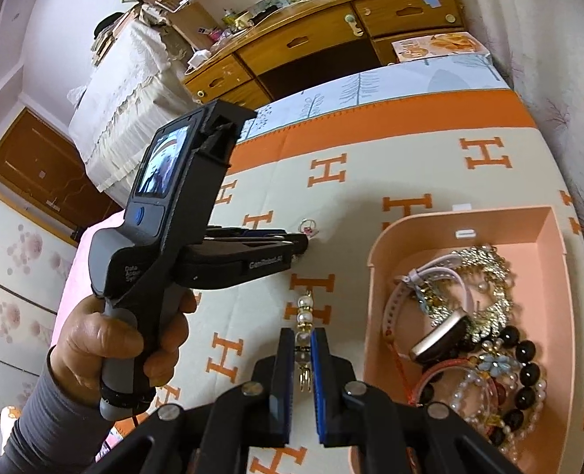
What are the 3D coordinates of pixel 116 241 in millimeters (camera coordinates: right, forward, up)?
(-90, 117, 0)

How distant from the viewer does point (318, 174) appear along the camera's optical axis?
305mm

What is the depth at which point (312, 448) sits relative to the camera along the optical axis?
0.526ft

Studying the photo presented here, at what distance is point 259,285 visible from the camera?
270 mm

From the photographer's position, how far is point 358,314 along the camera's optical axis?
0.201 m

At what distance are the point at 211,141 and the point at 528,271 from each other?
8.88 inches

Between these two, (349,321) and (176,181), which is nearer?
(176,181)

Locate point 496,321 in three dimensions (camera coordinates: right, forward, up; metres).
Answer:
(0.127, 0.126, -0.049)

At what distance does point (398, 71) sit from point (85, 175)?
3.557 metres

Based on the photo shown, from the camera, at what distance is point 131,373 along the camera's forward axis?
135mm

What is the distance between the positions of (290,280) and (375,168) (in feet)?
0.473

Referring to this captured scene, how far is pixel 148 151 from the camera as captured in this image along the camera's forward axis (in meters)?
0.180

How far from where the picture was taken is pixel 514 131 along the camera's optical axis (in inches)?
7.59

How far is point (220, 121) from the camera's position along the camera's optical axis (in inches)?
5.36

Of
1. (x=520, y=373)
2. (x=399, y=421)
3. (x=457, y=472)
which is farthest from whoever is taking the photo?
(x=520, y=373)

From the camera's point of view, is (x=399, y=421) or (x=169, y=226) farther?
(x=169, y=226)

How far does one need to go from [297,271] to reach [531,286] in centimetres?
20.5

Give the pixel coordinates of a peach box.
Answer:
(558, 245)
